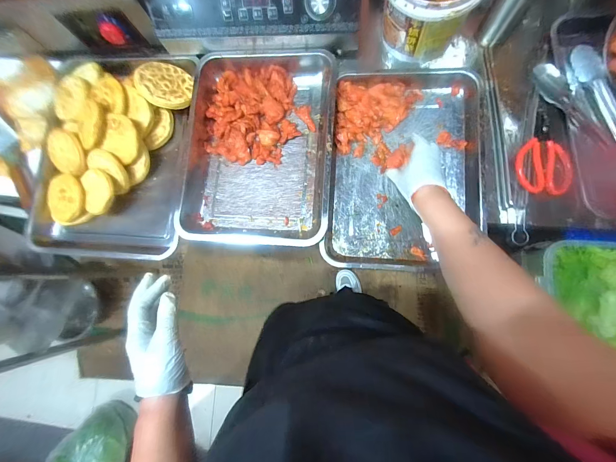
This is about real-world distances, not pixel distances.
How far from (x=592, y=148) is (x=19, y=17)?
1237 millimetres

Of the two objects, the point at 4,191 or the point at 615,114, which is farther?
the point at 4,191

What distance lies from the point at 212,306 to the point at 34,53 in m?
1.151

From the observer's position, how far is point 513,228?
517 mm

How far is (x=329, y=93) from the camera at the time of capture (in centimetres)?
56.2

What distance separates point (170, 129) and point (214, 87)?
5.45 inches

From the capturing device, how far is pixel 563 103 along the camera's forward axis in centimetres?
50.1

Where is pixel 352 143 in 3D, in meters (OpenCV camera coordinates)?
(0.091, -0.178, 0.587)

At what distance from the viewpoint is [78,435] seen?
1373 mm

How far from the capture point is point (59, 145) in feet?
2.127

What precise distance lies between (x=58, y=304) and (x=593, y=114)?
1.760m

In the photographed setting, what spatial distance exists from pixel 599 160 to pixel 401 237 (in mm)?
405

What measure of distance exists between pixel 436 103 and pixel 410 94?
0.055 meters

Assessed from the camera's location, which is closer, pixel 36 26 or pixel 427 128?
pixel 427 128

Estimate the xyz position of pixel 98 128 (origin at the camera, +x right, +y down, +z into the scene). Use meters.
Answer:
(-0.425, -0.208, 0.581)

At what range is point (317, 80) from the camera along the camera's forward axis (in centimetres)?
63.0

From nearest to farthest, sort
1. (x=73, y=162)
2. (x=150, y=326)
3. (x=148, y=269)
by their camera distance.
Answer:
(x=150, y=326)
(x=73, y=162)
(x=148, y=269)

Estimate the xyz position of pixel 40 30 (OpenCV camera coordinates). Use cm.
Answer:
(-61.3, -46.0, 65.5)

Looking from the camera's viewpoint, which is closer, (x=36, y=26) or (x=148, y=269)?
(x=36, y=26)

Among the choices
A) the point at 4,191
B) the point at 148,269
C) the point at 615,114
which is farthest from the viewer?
the point at 148,269

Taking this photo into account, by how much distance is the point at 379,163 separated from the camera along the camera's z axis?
0.580m

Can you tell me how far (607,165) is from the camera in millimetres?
544

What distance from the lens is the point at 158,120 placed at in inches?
24.95
